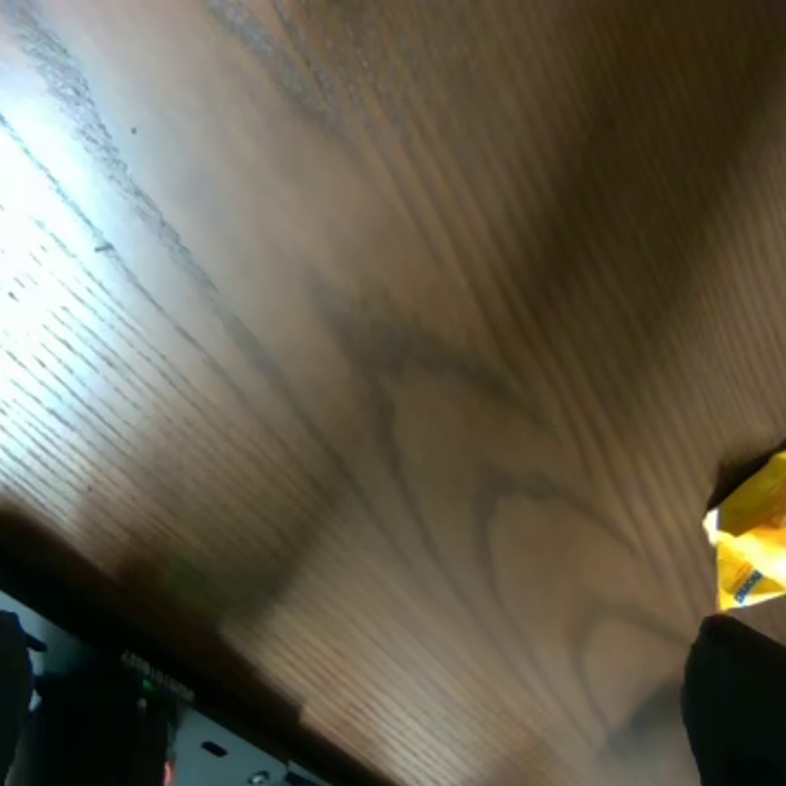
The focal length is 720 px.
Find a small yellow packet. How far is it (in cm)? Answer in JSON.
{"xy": [769, 520], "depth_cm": 31.2}
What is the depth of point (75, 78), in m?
0.211
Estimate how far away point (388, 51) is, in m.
0.220
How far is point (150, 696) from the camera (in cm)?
31.2
